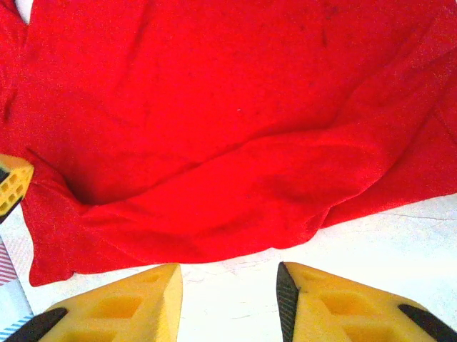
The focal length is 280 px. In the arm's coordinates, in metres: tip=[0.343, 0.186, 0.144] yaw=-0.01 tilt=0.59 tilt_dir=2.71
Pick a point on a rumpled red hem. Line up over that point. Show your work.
Rumpled red hem: at (236, 236)
Going straight down, the gripper lands at: (321, 186)
Offset right in the image ≈ -0.069 m
Offset up in the image ≈ -0.055 m
Image right, in the arm's axes = (cos(yaw), sin(yaw)) = (cos(-0.01), sin(-0.01)) = (1.000, -0.010)
Image up, in the arm's axes = (-sin(yaw), cos(yaw)) = (0.010, 1.000)
Move = offset right * image right + offset up * image up = -0.069 * (1.000, -0.010) + (-0.055) * (0.010, 1.000) = (-0.070, -0.054) m
Goal = tip + move = (0.343, 0.186) + (-0.070, -0.054) = (0.273, 0.132) m
Distance to move = sqrt((-0.070)^2 + (-0.054)^2) = 0.088 m
Lined up before the move (within 0.02 m)? 0.088 >= 0.02, so no
